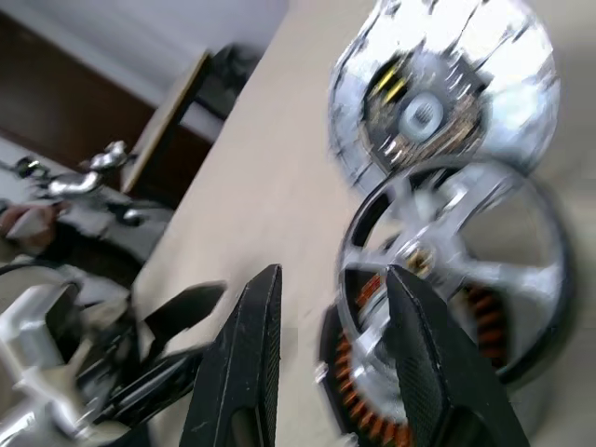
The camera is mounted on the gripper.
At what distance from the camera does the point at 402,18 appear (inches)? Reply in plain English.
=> The camera is 5.0 inches from the point at 402,18.
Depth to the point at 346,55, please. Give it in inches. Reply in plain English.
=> About 5.7 inches from the camera.
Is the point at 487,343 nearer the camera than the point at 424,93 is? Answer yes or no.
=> yes
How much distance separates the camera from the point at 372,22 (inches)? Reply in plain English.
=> The depth is 5.3 inches.
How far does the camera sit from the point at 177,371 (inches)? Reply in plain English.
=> I'd estimate 7.9 inches.
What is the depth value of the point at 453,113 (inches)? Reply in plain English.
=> I'd estimate 5.1 inches.
